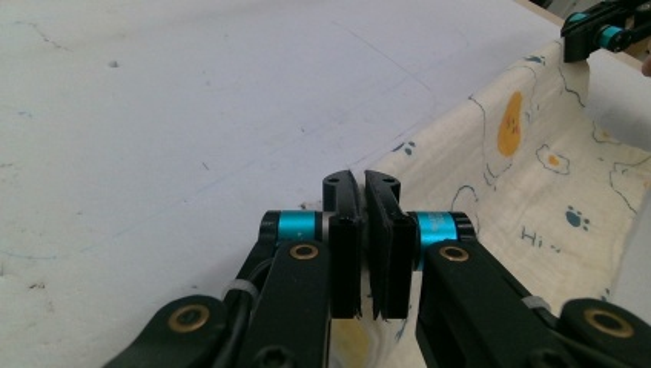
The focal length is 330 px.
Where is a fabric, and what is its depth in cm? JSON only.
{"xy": [513, 163], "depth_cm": 22.7}
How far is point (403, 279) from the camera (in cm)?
8.1
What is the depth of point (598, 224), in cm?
22.3
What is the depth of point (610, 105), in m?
0.343
